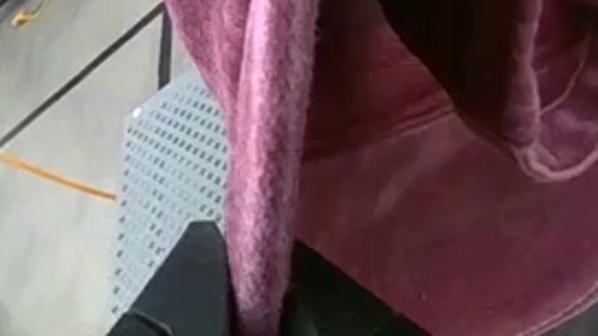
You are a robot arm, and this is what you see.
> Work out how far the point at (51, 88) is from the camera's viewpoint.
The point at (51, 88) appears at a camera distance of 334 centimeters.
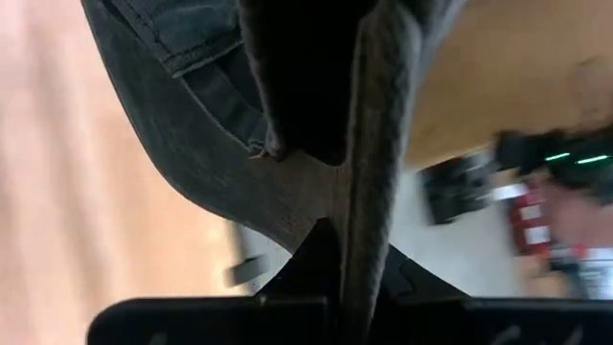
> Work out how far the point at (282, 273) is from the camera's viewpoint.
The point at (282, 273) appears at a camera distance of 7 centimeters.
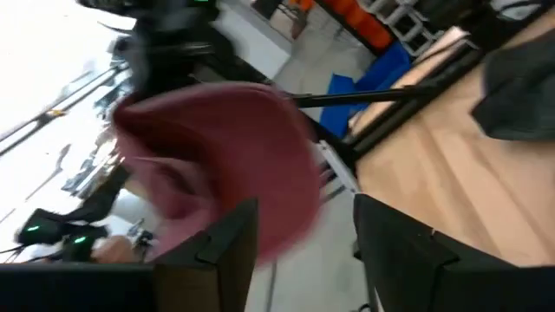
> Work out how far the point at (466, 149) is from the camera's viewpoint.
The point at (466, 149) appears at a camera distance of 45 centimeters.
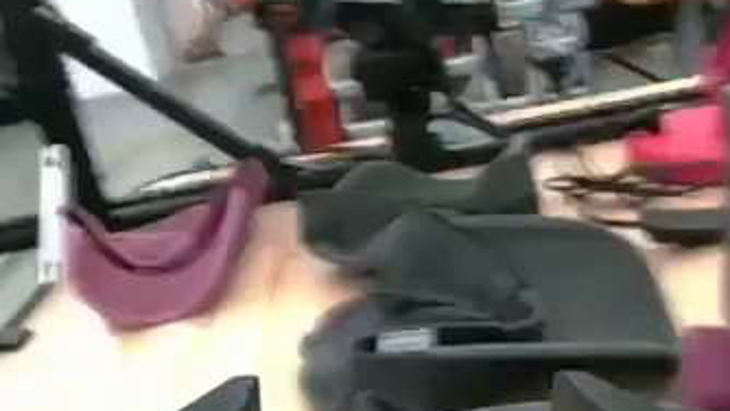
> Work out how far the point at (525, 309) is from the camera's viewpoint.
The point at (525, 309) appears at a camera distance of 43 centimeters.
